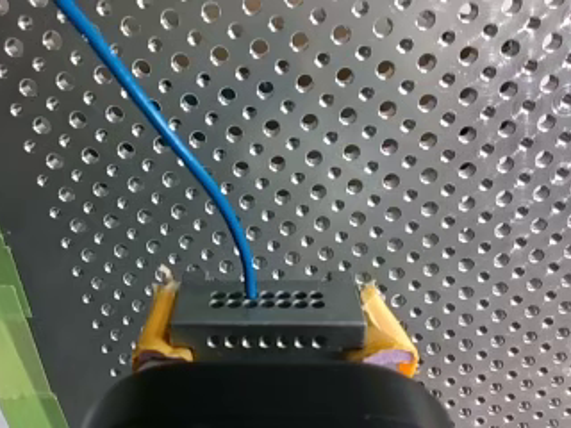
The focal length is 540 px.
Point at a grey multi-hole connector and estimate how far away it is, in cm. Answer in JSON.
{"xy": [302, 325], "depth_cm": 11.0}
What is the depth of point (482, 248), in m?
0.32
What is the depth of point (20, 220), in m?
0.31
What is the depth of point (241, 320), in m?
0.11
